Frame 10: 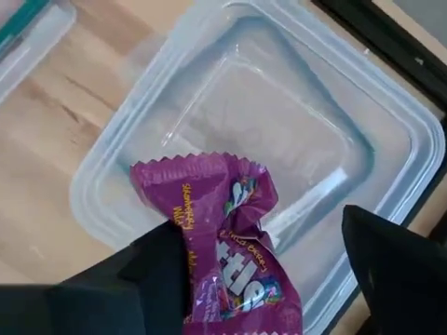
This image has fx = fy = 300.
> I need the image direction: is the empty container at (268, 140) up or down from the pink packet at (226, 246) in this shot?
Up
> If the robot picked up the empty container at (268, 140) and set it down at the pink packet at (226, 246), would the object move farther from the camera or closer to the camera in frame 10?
Closer
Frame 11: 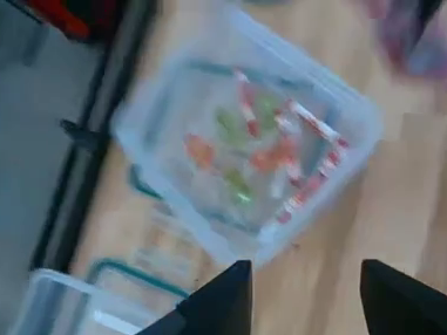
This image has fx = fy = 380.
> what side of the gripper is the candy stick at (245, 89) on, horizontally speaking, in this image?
Left
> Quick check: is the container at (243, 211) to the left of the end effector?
Yep
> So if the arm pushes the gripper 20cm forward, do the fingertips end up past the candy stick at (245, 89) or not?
Nope
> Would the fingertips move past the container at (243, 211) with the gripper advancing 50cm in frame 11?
Yep
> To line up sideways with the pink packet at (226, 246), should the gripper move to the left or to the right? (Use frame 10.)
Left
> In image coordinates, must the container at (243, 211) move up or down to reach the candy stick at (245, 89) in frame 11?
Up
